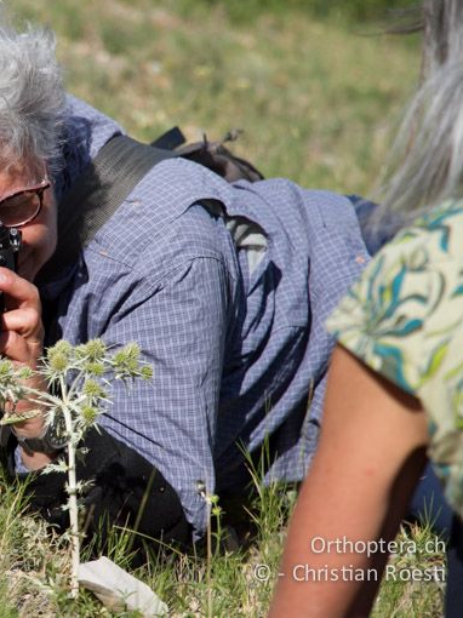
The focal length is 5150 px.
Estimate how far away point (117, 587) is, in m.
3.987
